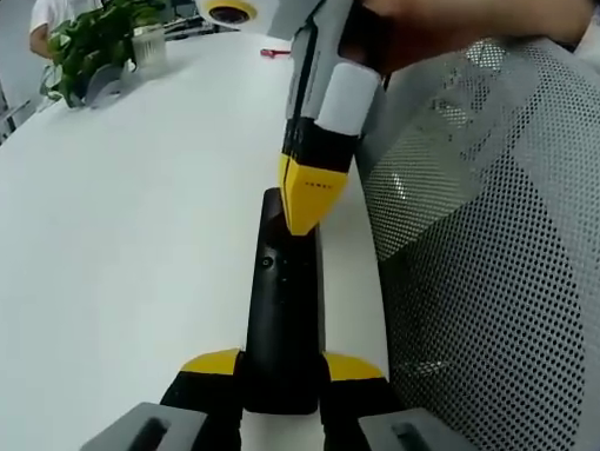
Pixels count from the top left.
The camera is separated from the white table at (118, 220) by 17.4 cm.
The camera sees the spot at pixel (261, 234) at a depth of 16.2 cm.
The camera is separated from the spot at pixel (279, 90) by 37.0 cm.
The photo places the black remote control at (280, 314) at a depth of 12.8 cm.
In this photo, of the spot at pixel (94, 139) and the spot at pixel (144, 220), the more distant one is the spot at pixel (94, 139).
